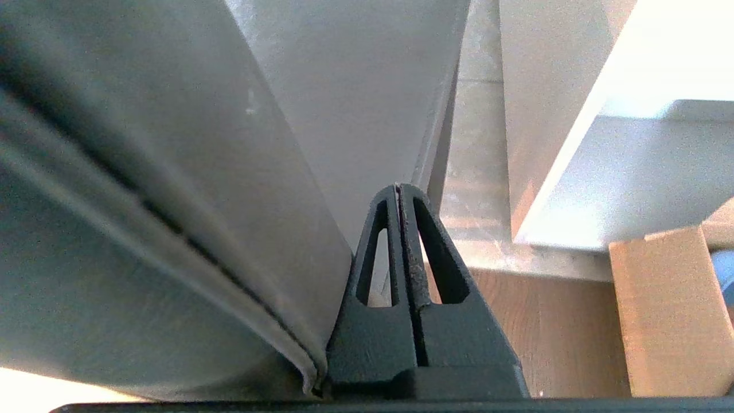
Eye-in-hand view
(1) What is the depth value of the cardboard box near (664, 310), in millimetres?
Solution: 552 millimetres
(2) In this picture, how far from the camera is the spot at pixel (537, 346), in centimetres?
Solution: 67.9 centimetres
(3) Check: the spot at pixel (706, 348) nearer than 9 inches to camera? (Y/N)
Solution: N
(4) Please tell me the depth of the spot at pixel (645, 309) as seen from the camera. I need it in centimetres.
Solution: 57.8 centimetres
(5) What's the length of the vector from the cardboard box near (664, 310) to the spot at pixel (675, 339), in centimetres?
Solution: 4.4 centimetres
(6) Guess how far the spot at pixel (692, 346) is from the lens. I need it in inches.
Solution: 19.8 inches
